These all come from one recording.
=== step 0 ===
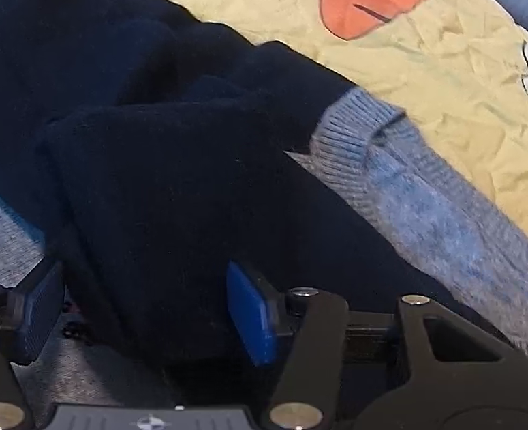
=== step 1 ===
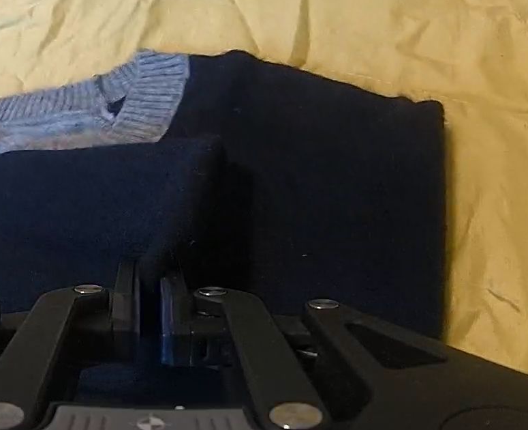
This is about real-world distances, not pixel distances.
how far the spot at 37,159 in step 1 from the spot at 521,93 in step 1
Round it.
8 inches
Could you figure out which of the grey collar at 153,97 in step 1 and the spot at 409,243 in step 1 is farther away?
the grey collar at 153,97 in step 1
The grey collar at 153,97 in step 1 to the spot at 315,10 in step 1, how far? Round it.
4 inches
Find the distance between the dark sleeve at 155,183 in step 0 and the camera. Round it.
7 inches
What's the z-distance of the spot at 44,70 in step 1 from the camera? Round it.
10 inches
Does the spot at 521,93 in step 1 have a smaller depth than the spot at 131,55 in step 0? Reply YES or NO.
YES
